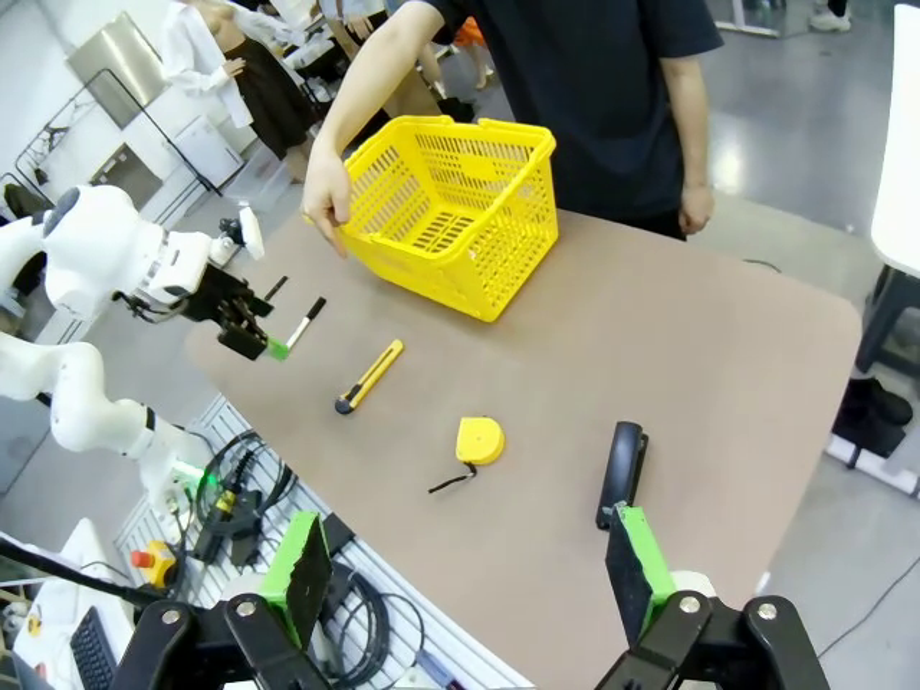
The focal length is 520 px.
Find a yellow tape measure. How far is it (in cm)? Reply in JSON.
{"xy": [479, 439], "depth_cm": 64.1}
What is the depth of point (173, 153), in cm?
358.1
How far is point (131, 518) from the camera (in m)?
1.079
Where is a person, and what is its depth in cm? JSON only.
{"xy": [603, 85], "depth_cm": 72.7}
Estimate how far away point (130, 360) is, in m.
3.031
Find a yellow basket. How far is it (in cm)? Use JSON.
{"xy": [452, 210], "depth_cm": 93.3}
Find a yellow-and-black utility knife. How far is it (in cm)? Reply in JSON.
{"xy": [368, 378], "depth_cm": 78.8}
